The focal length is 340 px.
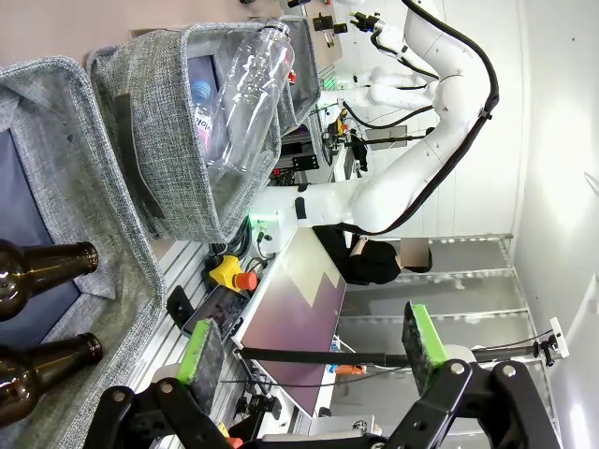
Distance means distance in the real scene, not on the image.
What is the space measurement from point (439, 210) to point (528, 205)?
102.4 centimetres

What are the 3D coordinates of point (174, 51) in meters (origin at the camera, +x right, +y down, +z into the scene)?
(-0.100, -0.142, 0.233)

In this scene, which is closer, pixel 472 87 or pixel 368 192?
pixel 472 87

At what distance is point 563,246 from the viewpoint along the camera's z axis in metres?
2.27

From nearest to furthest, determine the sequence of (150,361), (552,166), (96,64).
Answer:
(96,64) < (150,361) < (552,166)

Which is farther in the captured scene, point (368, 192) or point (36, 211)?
point (368, 192)

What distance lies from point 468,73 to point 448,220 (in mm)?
3334

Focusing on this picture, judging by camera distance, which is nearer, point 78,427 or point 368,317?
point 78,427

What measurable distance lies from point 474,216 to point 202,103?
3733mm

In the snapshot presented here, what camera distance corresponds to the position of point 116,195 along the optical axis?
0.23 meters

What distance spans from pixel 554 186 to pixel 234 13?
116.84 inches

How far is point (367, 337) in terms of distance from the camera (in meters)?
3.13

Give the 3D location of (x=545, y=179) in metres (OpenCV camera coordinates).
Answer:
(2.238, -0.459, 2.504)

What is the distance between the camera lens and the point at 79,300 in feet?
0.82

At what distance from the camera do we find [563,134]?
6.838 ft

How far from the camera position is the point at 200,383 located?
106mm

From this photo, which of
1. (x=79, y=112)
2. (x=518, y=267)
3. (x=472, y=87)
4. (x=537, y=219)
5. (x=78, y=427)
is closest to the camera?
(x=78, y=427)

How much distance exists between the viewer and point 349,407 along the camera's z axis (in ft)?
8.43

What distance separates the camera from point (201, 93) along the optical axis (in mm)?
450

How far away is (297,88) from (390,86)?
1.23 meters

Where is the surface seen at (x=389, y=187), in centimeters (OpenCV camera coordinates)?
(20.5, -9.5, 75.1)

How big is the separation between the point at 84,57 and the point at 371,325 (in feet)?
10.92

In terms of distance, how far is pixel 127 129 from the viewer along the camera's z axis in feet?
0.86
